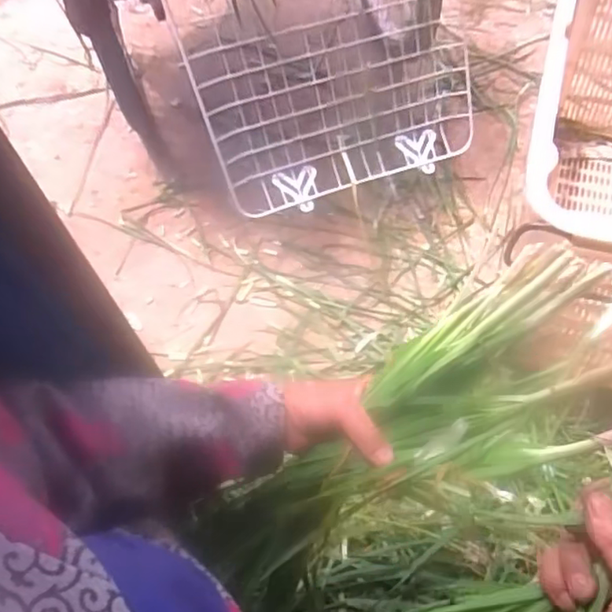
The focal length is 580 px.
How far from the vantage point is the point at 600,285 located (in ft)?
2.322

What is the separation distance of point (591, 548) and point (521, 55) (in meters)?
1.401

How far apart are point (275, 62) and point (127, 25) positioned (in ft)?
2.491

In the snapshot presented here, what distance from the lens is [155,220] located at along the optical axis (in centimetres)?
122.7

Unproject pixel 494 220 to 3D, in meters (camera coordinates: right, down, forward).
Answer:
(0.381, -0.161, 1.183)

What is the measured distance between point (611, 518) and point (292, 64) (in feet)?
2.893

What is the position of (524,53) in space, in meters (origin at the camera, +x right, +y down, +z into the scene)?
(0.520, -0.569, 1.454)

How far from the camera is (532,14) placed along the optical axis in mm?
1536

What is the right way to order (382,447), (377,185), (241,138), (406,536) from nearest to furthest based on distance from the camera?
(382,447), (406,536), (241,138), (377,185)

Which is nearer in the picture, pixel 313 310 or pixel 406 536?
pixel 406 536

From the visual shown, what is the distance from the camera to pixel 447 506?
687 millimetres

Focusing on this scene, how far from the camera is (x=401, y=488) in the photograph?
0.714 meters

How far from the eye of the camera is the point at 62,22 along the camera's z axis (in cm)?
159.7

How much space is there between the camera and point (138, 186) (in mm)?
1281

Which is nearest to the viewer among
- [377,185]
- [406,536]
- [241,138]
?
[406,536]

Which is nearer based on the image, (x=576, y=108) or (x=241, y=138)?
(x=241, y=138)

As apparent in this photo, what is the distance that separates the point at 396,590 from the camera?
0.575m

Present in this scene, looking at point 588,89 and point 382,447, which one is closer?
point 382,447

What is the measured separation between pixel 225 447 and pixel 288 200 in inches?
26.59

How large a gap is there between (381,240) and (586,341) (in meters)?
0.463

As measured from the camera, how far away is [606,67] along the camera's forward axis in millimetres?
1210

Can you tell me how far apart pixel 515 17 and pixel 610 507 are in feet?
5.049

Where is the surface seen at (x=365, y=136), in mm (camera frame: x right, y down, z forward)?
(113, -281, 1094)
